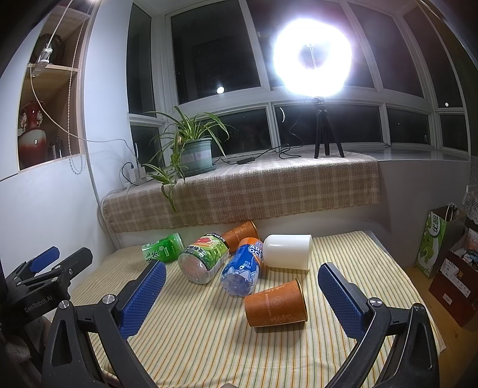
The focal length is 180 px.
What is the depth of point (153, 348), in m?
0.214
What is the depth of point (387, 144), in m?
1.028
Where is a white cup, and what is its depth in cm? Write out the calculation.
Location: (283, 251)
Endpoints: (287, 234), (287, 268)
Span in pixels = 268 - 234 = 34 px
Physical span: about 7.1 cm
Depth = focal length * physical span / span in pixels = 180 * 7.1 / 34 = 37.6 cm
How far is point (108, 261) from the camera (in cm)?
49.9
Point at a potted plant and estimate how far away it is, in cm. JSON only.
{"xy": [190, 143], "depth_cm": 57.6}
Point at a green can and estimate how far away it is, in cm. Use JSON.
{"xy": [166, 249], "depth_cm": 46.0}
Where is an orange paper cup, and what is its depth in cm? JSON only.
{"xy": [281, 305], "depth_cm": 22.4}
